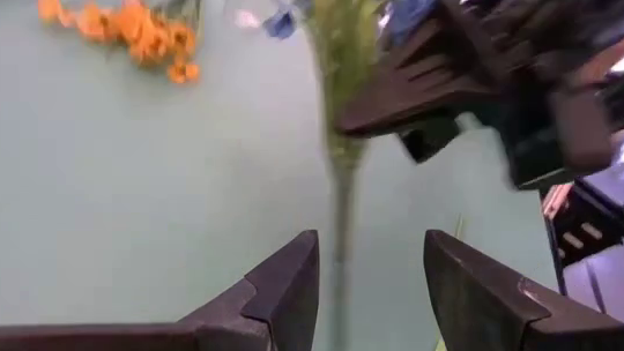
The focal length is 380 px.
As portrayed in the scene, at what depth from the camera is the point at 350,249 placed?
36.6 cm

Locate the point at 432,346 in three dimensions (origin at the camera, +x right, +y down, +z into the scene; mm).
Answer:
(113, 161, 338)

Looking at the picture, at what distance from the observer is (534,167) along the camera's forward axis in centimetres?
20.4

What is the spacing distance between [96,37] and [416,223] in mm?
386

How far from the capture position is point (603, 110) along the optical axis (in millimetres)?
188

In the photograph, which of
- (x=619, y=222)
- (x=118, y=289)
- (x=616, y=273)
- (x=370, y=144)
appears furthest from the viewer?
(x=616, y=273)

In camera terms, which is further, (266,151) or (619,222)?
(619,222)

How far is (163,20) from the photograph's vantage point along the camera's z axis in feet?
1.273

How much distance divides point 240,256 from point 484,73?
0.742ft

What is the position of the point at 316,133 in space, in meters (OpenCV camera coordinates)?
(0.006, -0.050, 0.449)

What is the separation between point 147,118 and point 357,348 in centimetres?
27.4

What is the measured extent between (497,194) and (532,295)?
558 millimetres

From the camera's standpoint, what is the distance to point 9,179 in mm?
268

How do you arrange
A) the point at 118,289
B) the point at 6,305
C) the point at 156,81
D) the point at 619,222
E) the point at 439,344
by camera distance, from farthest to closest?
the point at 619,222
the point at 156,81
the point at 439,344
the point at 118,289
the point at 6,305

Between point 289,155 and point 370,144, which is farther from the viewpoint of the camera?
point 370,144

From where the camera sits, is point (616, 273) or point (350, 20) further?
point (616, 273)

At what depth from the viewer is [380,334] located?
32.2 centimetres

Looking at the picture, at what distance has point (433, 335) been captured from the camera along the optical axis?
1.137ft

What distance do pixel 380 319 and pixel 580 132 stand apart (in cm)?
22.6

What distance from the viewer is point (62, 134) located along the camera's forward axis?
30.5 cm

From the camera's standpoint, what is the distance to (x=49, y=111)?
31.1 centimetres

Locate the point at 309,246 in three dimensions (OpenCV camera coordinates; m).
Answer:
(-0.001, 0.018, 0.092)

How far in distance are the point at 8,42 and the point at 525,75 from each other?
0.396 metres
